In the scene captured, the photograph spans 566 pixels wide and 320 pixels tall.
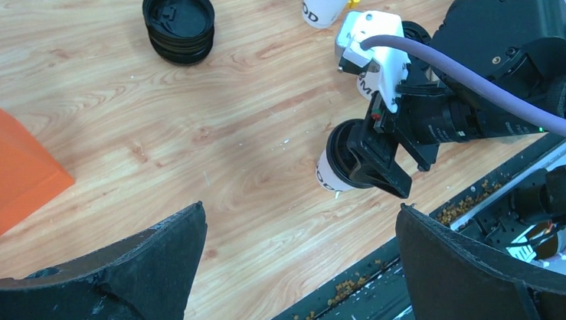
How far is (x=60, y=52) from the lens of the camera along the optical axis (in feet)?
1.600

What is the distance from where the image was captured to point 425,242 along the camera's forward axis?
0.110 metres

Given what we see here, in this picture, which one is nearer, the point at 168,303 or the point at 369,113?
the point at 168,303

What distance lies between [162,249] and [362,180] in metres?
0.297

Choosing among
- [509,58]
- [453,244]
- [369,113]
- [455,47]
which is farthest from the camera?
[369,113]

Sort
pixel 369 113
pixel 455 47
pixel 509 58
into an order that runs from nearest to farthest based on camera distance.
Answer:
pixel 509 58, pixel 455 47, pixel 369 113

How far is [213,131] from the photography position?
49.8 centimetres

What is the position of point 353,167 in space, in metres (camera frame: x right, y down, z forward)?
(0.079, 0.008, 0.369)

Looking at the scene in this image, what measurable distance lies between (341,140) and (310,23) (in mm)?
284

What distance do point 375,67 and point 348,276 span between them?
0.330 meters

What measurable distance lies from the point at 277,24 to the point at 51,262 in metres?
0.477

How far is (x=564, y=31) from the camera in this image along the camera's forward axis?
0.160m

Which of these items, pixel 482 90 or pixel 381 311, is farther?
pixel 381 311

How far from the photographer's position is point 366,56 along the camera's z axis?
0.249 m

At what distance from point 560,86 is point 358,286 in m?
0.376

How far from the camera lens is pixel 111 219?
0.436 m

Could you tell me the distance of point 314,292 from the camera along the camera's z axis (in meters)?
0.461

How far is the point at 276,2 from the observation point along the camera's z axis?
1.934 ft

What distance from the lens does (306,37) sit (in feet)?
1.907

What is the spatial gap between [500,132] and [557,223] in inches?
15.35

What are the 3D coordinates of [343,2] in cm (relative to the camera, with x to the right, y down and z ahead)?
(9.7, -25.0, 52.7)

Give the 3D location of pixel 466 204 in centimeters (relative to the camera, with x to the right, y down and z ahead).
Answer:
(32.5, 7.8, 56.4)

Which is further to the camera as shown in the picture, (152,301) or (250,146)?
(250,146)
